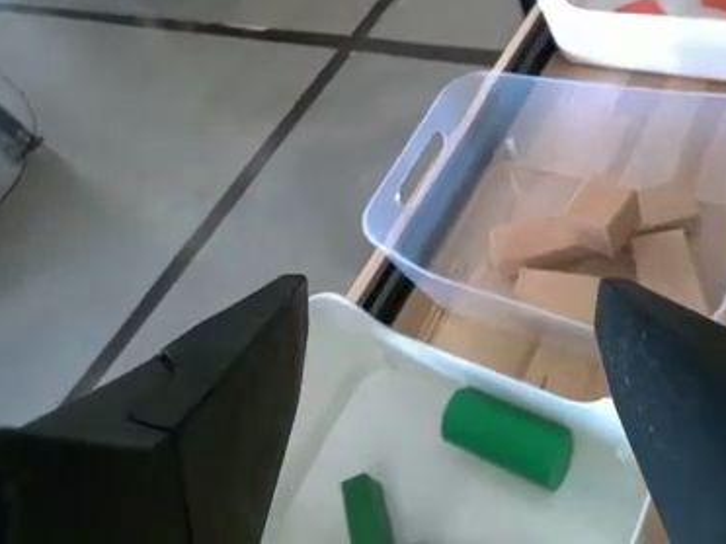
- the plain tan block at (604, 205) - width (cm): 4
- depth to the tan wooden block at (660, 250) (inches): 14
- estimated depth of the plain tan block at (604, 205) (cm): 35
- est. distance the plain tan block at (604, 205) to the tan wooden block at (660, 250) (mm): 42
